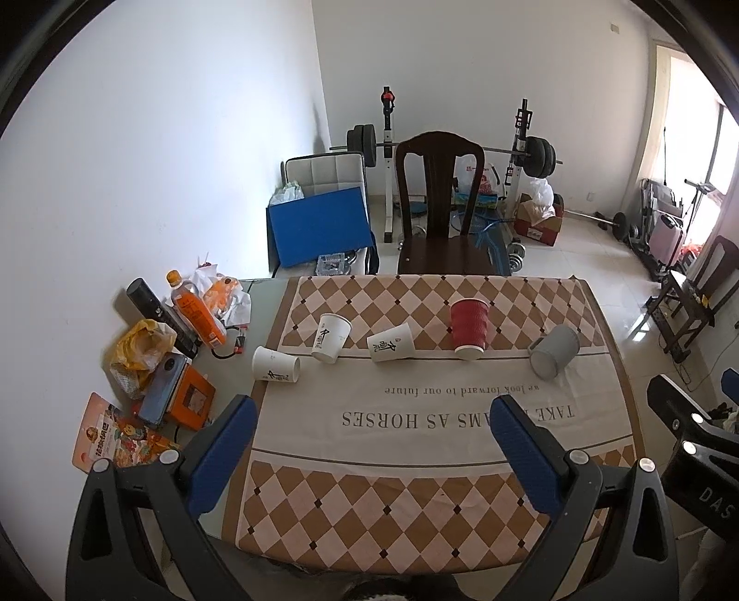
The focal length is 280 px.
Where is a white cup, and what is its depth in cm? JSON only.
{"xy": [335, 328], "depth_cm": 58.0}
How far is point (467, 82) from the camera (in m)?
1.516
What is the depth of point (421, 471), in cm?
43.6
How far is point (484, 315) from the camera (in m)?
0.562
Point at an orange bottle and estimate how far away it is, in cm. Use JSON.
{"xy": [185, 297], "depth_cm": 50.7}
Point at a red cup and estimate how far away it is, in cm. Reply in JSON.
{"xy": [468, 311], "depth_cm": 56.1}
